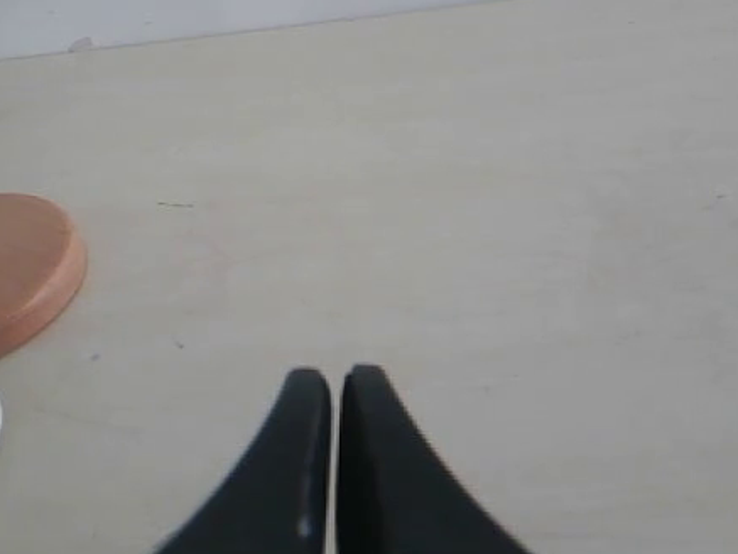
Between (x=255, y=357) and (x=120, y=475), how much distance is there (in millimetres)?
75

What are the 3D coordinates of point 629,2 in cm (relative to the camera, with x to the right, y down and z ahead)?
(19.3, -20.4, 61.2)

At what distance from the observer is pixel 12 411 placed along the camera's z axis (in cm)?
36.5

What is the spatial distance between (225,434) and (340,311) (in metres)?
0.081

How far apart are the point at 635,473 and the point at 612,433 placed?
0.061 feet

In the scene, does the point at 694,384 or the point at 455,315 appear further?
the point at 455,315

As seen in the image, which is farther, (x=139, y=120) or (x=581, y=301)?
(x=139, y=120)

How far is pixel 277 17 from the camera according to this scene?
0.638 m

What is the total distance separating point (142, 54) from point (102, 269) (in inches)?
10.59

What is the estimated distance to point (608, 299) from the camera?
1.238 ft

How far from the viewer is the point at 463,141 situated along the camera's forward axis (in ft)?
1.613

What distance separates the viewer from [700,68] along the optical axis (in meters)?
0.524

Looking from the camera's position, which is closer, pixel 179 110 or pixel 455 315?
pixel 455 315

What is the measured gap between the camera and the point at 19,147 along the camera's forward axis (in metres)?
0.545

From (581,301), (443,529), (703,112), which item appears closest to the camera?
(443,529)

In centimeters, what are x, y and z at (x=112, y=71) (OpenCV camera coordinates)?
(-19.6, -15.7, 62.1)

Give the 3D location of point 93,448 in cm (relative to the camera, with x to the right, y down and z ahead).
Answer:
(-11.2, 7.0, 34.5)

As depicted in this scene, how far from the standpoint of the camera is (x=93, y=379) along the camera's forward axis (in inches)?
14.77

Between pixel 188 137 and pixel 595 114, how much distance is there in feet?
0.837

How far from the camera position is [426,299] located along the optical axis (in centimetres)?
39.1

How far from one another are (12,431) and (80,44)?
1.284 feet

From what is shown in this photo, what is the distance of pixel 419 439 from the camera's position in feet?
0.313

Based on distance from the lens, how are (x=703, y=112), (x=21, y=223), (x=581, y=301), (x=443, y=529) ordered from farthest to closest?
(x=703, y=112) > (x=21, y=223) > (x=581, y=301) > (x=443, y=529)
